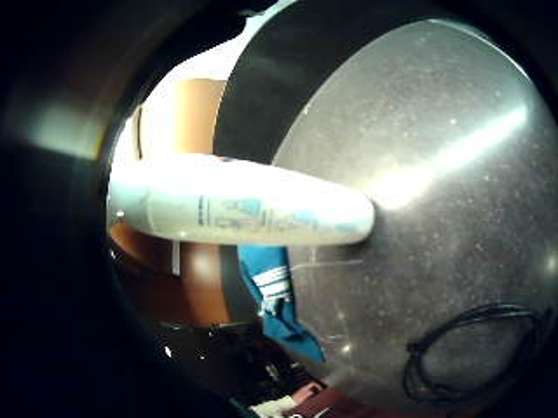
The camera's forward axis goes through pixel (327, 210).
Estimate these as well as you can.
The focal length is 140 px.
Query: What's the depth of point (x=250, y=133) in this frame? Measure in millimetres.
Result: ~310 millimeters
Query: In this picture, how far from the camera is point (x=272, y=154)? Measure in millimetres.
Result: ~398 millimeters
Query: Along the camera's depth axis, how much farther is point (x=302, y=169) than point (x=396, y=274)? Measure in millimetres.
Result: ~143 millimeters
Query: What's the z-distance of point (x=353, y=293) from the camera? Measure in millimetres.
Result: ~127 millimeters
